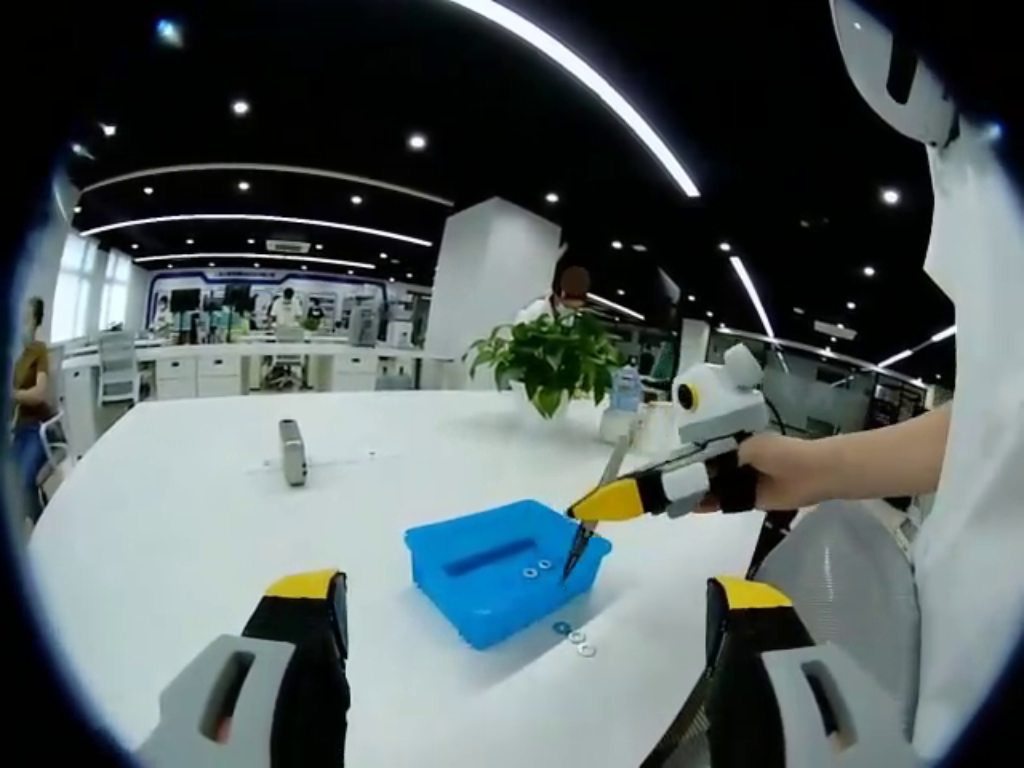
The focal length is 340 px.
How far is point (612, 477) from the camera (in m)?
0.253
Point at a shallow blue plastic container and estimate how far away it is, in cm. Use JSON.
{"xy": [471, 559], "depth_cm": 32.5}
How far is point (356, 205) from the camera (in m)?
3.410
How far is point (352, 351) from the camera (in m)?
2.381
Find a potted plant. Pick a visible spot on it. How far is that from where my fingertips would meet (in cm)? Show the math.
Where the fingertips would meet: pixel (541, 572), depth ≈ 11.6 cm
Potted plant: pixel (564, 359), depth ≈ 78.3 cm
Forward = object depth − fingertip depth = 78.3 − 11.6 = 66.7 cm
Right of the fingertips ≈ 7.2 cm
Down from the fingertips ≈ -18.9 cm
Total distance = √(forward² + right² + down²) = √(66.7² + 7.2² + (-18.9)²) = 69.7 cm
